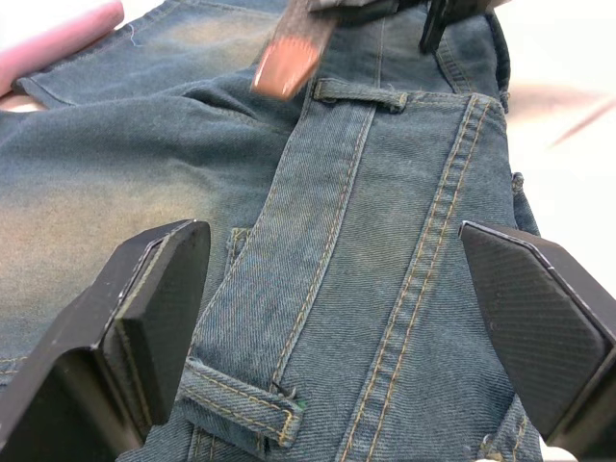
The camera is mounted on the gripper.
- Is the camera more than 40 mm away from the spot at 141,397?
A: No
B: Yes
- B: Yes
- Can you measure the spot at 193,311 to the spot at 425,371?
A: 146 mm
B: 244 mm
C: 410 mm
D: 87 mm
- D: 87 mm
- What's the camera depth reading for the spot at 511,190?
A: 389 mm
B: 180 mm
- B: 180 mm
